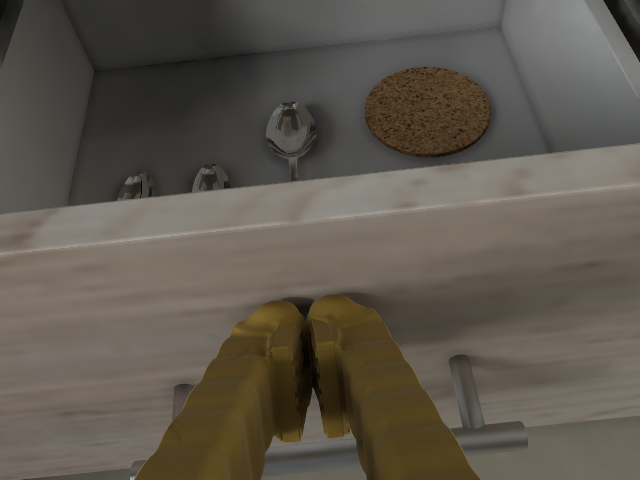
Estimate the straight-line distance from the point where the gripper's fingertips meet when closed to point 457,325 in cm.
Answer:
6.8

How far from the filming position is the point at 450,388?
315 millimetres

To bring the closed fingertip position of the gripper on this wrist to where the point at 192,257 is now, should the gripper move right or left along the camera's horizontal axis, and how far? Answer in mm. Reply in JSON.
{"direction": "left", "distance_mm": 38}

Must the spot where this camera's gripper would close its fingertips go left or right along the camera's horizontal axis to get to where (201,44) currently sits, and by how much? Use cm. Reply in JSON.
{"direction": "left", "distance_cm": 10.1}

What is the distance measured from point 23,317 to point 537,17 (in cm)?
41.4

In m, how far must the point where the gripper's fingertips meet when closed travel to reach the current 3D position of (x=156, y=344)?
0.065

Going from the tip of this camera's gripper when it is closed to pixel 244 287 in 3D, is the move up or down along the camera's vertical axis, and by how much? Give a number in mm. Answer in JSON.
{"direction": "up", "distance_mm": 26}

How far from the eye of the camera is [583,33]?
0.391 m

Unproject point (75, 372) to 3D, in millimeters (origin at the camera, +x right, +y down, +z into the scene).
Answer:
(-105, 57, 264)

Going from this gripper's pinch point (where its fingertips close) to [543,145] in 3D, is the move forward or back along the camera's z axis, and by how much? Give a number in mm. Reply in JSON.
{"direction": "forward", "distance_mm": 238}

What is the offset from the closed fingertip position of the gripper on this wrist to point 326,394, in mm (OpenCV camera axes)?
(6, 6, -35)

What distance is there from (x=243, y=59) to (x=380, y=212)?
1.323 feet

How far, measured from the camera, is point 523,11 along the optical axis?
49.4 centimetres

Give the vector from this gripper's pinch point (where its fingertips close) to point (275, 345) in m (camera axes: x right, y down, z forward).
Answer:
(-0.010, -0.010, -0.036)

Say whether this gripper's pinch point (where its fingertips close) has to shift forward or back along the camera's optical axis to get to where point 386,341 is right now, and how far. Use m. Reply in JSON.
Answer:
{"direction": "back", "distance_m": 0.037}

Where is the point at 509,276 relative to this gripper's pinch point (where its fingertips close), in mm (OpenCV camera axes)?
(74, -29, -2)

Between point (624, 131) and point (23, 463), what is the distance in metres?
0.397

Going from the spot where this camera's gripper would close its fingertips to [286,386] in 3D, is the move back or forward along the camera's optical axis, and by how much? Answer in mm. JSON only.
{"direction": "back", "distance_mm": 36}

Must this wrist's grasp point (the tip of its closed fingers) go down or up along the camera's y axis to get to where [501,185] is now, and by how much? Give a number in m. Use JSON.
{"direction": "up", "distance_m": 0.060}

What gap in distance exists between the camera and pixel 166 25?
526 mm
